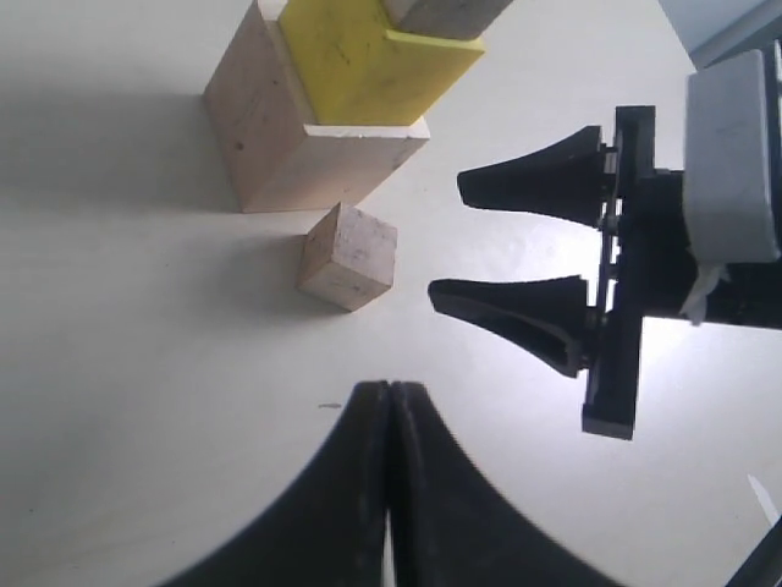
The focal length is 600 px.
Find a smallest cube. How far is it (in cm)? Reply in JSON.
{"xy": [348, 257], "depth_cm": 30.8}
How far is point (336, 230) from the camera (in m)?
0.311
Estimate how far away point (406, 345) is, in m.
0.360
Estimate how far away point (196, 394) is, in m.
0.278
